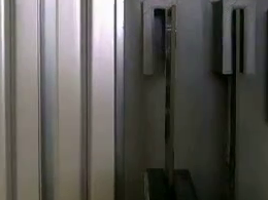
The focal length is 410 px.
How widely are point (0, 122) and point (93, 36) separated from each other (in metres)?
0.067

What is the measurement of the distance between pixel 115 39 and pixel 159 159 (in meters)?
0.066

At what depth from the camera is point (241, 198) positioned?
0.710ft

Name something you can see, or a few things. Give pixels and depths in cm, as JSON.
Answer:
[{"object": "ram", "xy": [170, 96], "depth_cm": 20.5}, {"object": "ribbed tabletop", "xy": [14, 64], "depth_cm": 21.3}]

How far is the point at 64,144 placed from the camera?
219mm

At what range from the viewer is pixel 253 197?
0.710ft

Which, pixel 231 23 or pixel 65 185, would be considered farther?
pixel 65 185

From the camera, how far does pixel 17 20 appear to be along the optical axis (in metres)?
0.210

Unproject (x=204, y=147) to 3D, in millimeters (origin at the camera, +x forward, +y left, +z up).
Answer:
(212, -36, -24)

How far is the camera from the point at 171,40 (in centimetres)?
18.5

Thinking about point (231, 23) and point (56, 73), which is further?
point (56, 73)

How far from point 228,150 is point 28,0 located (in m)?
0.130

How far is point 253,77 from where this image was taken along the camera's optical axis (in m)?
0.207

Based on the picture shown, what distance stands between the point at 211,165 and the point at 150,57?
0.068 meters

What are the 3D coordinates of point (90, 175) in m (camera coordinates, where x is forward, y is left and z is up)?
(0.221, 0.023, -0.040)

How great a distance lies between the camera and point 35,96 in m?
0.215

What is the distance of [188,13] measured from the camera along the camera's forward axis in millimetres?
203
